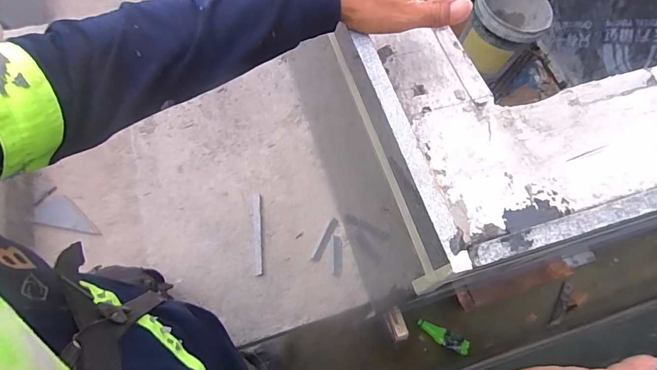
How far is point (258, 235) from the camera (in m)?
0.809
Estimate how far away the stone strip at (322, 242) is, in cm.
80.5
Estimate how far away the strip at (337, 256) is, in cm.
80.0
